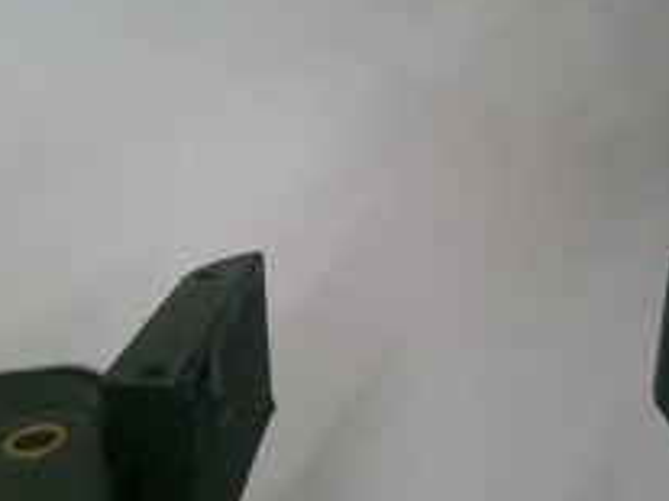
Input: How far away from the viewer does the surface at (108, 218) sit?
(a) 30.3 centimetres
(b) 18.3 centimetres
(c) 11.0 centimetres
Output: b
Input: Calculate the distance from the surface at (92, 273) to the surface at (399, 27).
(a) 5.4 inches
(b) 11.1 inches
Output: a
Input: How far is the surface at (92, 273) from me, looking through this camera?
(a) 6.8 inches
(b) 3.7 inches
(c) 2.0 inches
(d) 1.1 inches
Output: a
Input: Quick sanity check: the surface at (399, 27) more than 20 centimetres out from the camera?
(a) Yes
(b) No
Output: a
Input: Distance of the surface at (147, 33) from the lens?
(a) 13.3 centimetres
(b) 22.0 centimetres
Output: b
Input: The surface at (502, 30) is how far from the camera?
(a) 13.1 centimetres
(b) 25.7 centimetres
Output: b
